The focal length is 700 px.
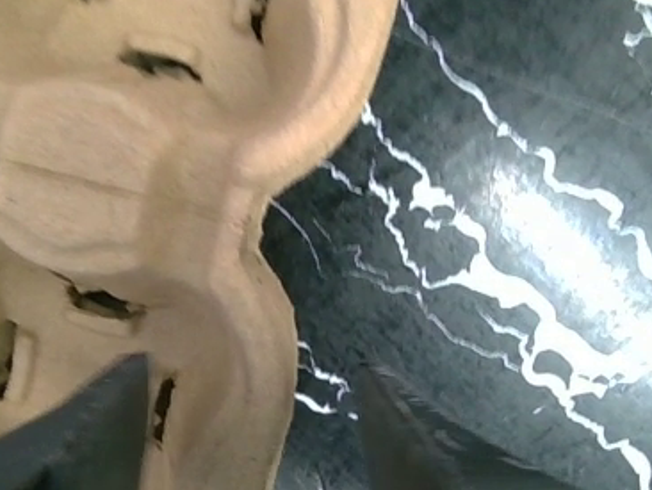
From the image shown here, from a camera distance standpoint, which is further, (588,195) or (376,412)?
(588,195)

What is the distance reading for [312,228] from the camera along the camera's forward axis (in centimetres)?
21.5

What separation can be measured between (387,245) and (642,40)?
0.093m

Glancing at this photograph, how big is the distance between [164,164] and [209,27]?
0.164 feet

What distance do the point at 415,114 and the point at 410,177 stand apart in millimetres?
18

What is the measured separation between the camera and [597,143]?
214 millimetres

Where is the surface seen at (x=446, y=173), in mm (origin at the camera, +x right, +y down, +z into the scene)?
(35, -21, 214)

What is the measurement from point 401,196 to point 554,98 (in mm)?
52

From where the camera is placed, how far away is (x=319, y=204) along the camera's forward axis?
214 millimetres

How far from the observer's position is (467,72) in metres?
0.211

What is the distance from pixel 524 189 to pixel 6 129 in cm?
14.7

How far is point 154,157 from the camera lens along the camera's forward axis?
0.136 m

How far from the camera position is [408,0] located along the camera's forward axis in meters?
0.210

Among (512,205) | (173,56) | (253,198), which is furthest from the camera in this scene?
(512,205)

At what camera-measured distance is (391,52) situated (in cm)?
21.0

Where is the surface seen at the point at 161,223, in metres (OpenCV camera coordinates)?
(-0.033, -0.004, 0.137)

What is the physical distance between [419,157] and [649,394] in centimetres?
10.2

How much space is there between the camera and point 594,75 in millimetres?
212

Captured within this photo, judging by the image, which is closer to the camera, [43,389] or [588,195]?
[43,389]

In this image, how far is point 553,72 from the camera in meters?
0.212

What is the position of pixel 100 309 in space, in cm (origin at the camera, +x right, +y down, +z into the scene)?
(-5.8, 1.6, 17.4)

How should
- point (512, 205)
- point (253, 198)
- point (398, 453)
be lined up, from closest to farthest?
1. point (398, 453)
2. point (253, 198)
3. point (512, 205)
